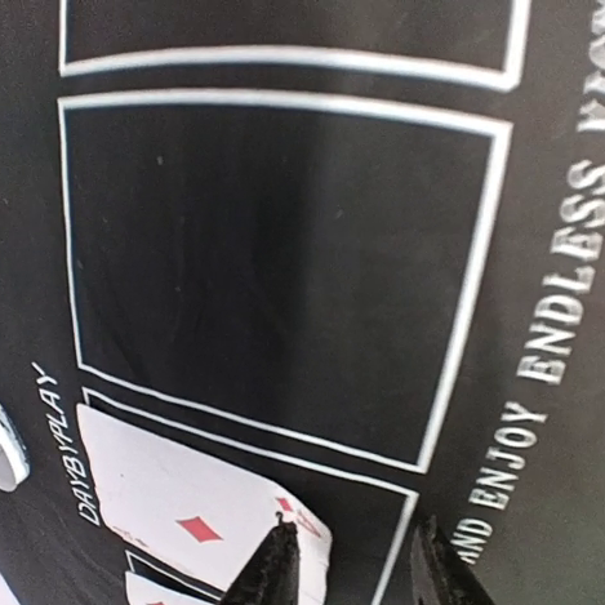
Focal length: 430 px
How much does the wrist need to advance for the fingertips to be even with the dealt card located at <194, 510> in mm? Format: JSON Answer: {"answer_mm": 15}
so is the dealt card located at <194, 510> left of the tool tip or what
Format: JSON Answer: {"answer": true}
